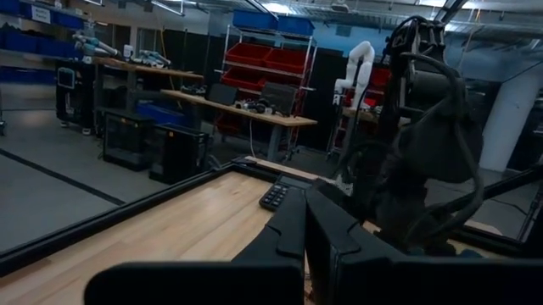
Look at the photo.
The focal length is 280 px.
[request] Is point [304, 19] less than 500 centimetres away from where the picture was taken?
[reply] Yes
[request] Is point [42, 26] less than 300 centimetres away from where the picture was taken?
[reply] No
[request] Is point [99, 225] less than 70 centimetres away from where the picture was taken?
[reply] Yes
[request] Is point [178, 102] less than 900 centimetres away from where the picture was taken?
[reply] Yes
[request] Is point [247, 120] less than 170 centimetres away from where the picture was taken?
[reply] No
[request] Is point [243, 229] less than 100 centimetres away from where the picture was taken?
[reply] Yes
